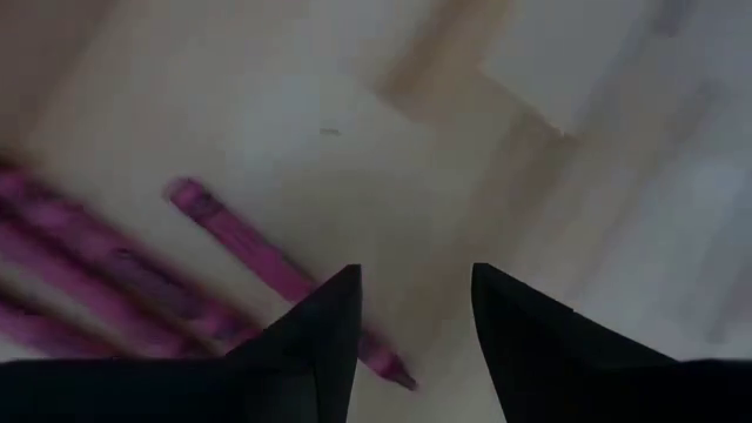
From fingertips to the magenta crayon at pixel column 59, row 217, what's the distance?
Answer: ~9.7cm.
